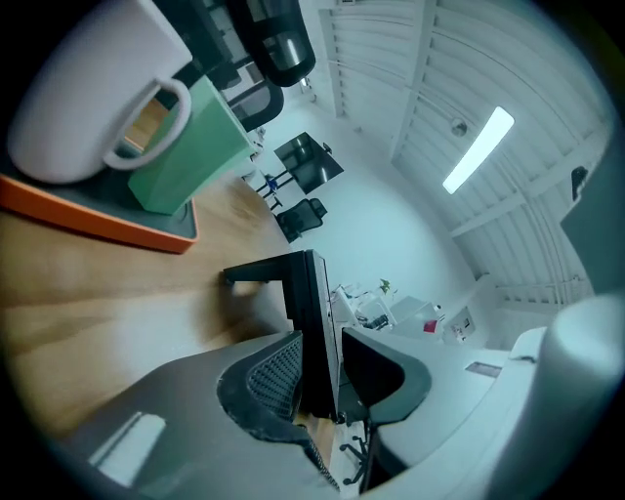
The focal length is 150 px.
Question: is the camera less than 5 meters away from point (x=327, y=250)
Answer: Yes

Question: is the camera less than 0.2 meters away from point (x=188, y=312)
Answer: Yes

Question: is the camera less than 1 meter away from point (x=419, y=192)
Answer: No

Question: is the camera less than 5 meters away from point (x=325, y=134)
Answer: Yes

